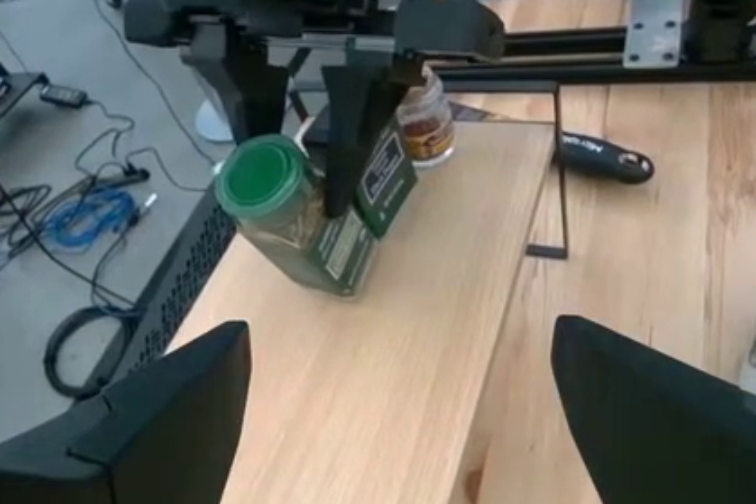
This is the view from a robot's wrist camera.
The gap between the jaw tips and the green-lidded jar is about 18 centimetres.
